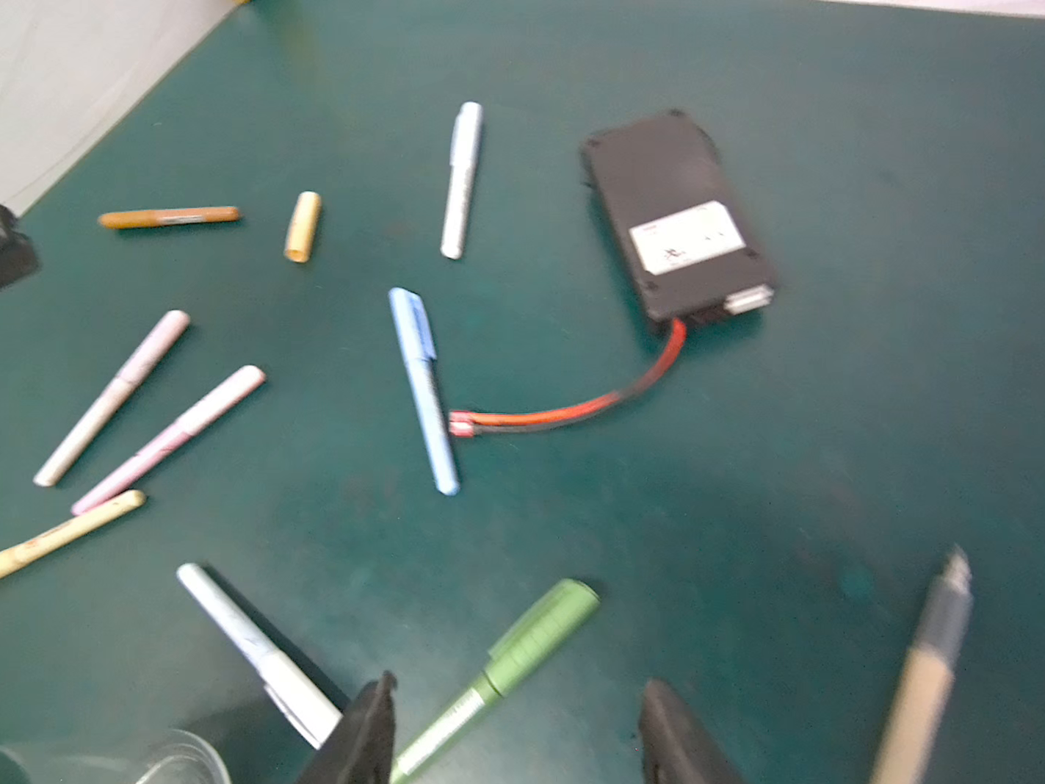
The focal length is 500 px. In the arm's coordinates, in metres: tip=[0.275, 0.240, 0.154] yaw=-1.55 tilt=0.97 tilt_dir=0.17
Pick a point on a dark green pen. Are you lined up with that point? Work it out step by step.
Dark green pen: at (495, 680)
Spot straight below the gripper: (580, 707)
Gap right in the picture ≈ -0.035 m
Gap up in the picture ≈ 0.011 m
Picture right, in the arm's axes = (cos(yaw), sin(yaw)) = (cos(-1.55), sin(-1.55)) = (0.021, -1.000)
Picture up, in the arm's axes = (-sin(yaw), cos(yaw)) = (1.000, 0.021)
Move = gap right × picture right + gap up × picture up = -0.035 × (0.021, -1.000) + 0.011 × (1.000, 0.021) = (0.010, 0.035) m
Target = tip + move = (0.275, 0.240) + (0.010, 0.035) = (0.285, 0.275) m
Length of the move = √(0.010² + 0.035²) = 0.036 m
Lined up (within 0.02 m)? 0.036 ≥ 0.02, so no
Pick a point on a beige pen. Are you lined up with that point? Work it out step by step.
Beige pen: at (916, 703)
Spot straight below the gripper: (580, 707)
Gap right in the picture ≈ 0.126 m
Gap up in the picture ≈ 0.000 m
Picture right, in the arm's axes = (cos(yaw), sin(yaw)) = (cos(-1.55), sin(-1.55)) = (0.021, -1.000)
Picture up, in the arm's axes = (-sin(yaw), cos(yaw)) = (1.000, 0.021)
Move = gap right × picture right + gap up × picture up = 0.126 × (0.021, -1.000) + 0.000 × (1.000, 0.021) = (0.003, -0.126) m
Target = tip + move = (0.275, 0.240) + (0.003, -0.126) = (0.278, 0.114) m
Length of the move = √(0.003² + (-0.126)²) = 0.126 m
Lined up (within 0.02 m)? 0.126 ≥ 0.02, so no
